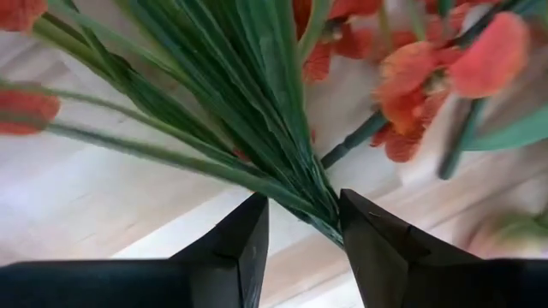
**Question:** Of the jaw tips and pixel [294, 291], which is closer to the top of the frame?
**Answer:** the jaw tips

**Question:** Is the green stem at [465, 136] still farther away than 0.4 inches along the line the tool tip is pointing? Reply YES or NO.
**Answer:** YES

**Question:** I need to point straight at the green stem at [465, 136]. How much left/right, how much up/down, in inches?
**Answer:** 2.8 inches to the right, 0.9 inches up

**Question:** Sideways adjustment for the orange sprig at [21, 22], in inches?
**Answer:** 3.5 inches to the left

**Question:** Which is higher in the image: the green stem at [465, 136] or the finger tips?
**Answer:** the green stem at [465, 136]

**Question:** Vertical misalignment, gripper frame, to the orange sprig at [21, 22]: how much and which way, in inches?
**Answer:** 2.5 inches up

